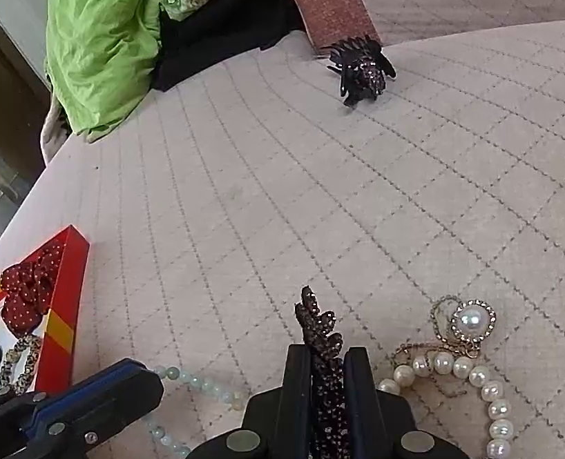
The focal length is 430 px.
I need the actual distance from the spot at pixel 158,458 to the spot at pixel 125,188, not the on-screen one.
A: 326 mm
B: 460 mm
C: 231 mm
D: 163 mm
A
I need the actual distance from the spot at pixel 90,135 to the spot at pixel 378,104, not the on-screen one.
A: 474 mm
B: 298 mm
A
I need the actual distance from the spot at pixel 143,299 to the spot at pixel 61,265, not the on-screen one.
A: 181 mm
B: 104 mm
B
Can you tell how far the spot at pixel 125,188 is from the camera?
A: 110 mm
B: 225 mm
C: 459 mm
C
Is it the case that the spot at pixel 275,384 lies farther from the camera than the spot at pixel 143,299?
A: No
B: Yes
A
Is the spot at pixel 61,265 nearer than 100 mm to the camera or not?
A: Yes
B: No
B
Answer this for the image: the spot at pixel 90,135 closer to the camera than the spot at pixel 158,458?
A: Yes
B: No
B
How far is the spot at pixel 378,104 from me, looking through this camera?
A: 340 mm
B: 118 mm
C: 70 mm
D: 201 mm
A
